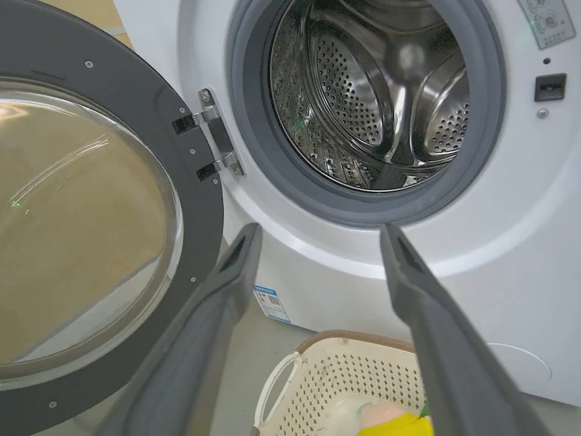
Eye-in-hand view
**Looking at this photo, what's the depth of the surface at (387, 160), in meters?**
0.749

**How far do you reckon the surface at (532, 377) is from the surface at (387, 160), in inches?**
20.8

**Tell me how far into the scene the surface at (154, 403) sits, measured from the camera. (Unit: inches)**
2.2

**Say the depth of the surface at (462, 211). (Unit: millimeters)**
334

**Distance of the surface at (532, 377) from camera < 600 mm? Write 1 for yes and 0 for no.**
1

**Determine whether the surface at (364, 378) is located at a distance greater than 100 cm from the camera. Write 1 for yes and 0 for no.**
0

